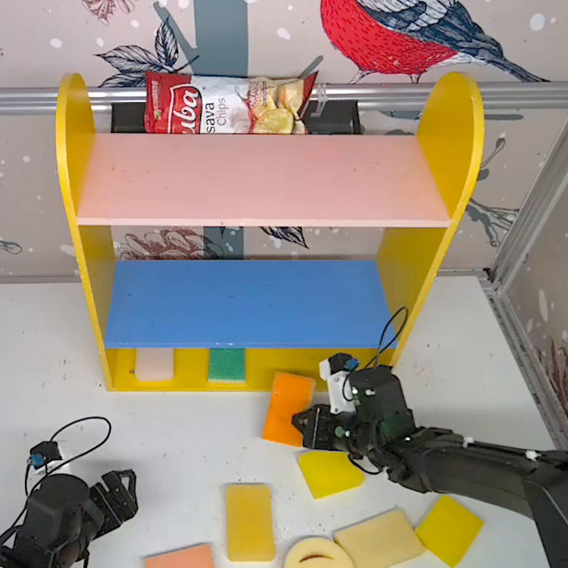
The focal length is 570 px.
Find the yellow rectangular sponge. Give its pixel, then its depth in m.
(250, 509), 0.905 m
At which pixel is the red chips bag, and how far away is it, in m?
(174, 101), 0.878 m
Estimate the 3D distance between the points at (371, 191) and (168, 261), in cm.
56.0
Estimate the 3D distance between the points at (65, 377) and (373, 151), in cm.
66.6
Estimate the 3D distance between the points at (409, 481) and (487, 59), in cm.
70.1
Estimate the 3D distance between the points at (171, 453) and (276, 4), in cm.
73.6
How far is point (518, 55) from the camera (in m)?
0.913
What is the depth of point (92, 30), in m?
0.889
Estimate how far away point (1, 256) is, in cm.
122.7
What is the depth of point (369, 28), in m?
0.899
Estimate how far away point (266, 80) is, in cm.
86.7
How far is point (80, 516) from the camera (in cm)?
65.4
